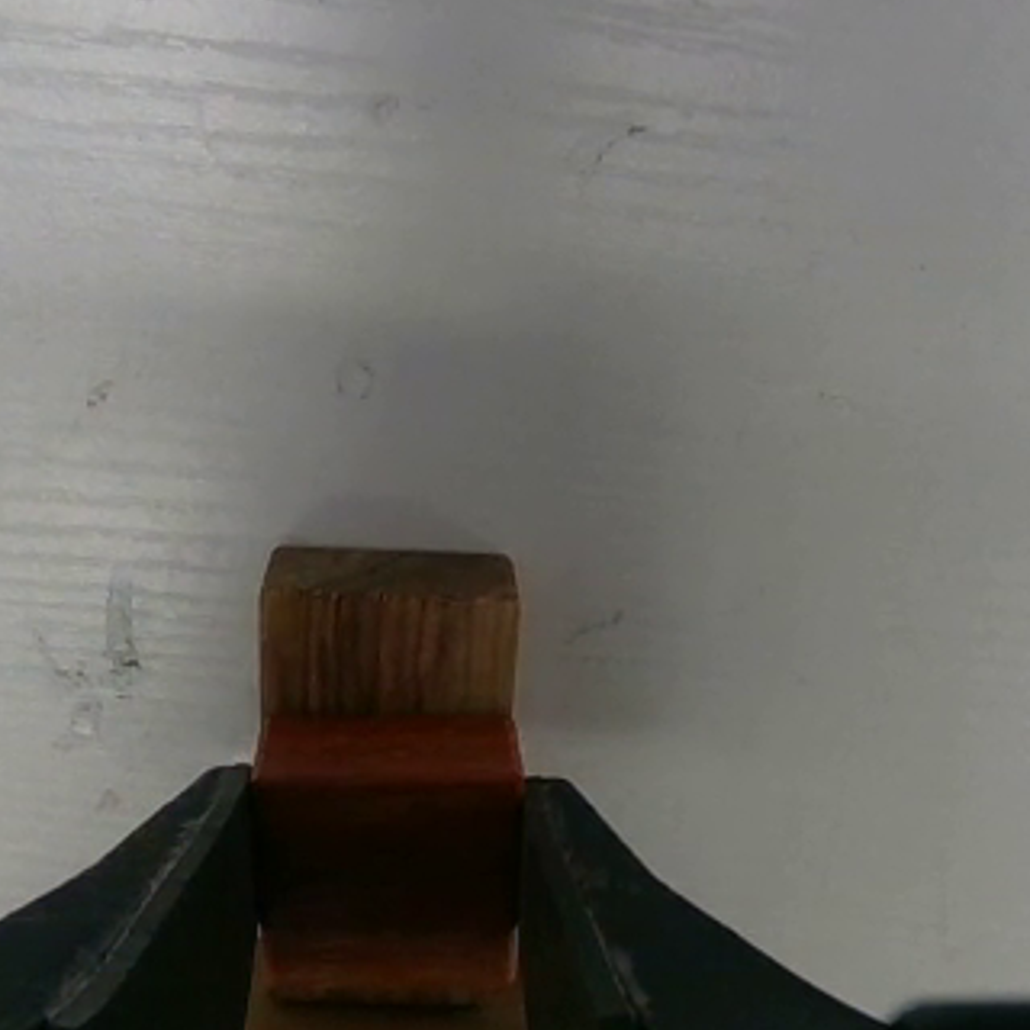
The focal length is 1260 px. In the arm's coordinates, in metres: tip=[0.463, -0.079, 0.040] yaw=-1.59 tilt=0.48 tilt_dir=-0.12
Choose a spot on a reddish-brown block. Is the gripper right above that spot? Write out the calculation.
Reddish-brown block: at (387, 893)
Spot straight below the gripper: (391, 801)
Error right in the image ≈ -0.001 m
Error up in the image ≈ -0.007 m
Image right, in the arm's axes = (cos(yaw), sin(yaw)) = (cos(-1.59), sin(-1.59)) = (-0.019, -1.000)
Image up, in the arm's axes = (-sin(yaw), cos(yaw)) = (1.000, -0.019)
Move = error right × image right + error up × image up = -0.001 × (-0.019, -1.000) + (-0.007) × (1.000, -0.019) = (-0.007, 0.001) m
New position = tip + move = (0.463, -0.079) + (-0.007, 0.001) = (0.456, -0.078) m
Length of the move = √((-0.007)² + 0.001²) = 0.007 m
Lined up (within 0.02 m)? 0.007 < 0.02, so yes
